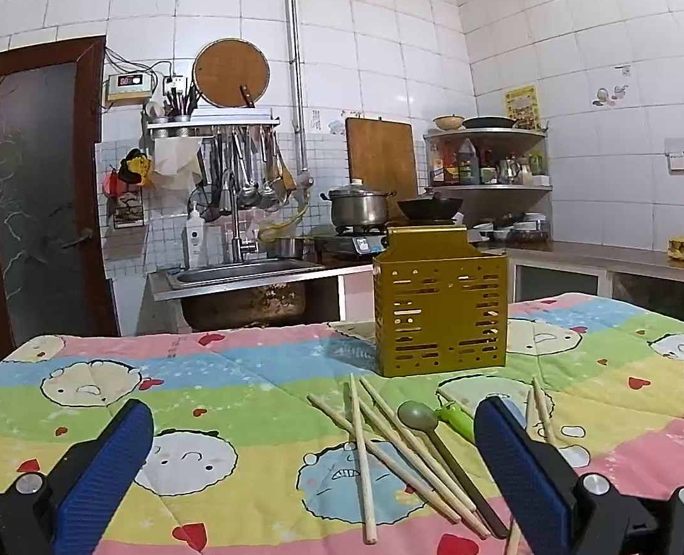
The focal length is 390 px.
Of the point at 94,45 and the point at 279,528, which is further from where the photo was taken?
the point at 94,45

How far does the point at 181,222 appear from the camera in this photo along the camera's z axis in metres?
1.585

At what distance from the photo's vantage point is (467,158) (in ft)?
6.963

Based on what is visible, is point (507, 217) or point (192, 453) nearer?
point (192, 453)

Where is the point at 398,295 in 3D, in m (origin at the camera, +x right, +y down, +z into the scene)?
(0.061, 0.019, 0.418)

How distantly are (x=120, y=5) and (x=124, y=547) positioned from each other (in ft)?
6.705

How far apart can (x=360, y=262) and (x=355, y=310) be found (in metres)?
0.173

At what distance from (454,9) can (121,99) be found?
7.582 feet

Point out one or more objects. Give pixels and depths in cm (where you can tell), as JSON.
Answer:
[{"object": "sink", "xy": [242, 273]}, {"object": "yellow holder", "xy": [441, 314], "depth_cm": 42.2}]

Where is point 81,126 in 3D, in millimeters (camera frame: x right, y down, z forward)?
(-1095, -666, 1314)

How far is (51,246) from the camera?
132.7cm

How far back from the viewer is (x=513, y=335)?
0.502 metres

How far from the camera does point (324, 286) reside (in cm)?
138.1

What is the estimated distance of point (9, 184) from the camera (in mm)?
1188

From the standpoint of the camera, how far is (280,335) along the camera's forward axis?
0.560 meters

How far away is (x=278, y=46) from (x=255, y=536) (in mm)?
2021

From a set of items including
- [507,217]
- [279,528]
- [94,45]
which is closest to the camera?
[279,528]

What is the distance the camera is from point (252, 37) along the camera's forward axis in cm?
162.8
